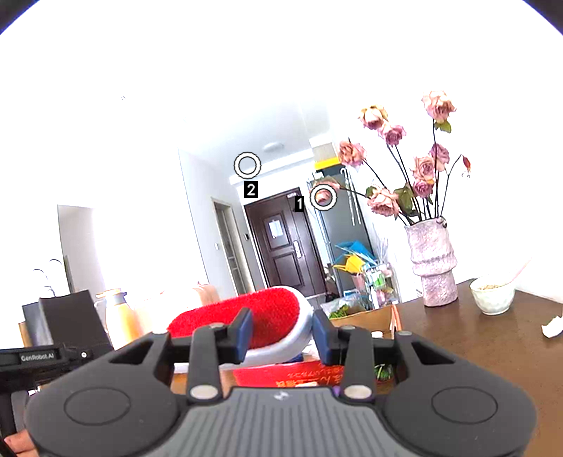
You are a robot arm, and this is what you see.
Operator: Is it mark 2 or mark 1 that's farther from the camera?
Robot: mark 2
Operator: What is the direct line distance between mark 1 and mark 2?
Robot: approximately 14 ft
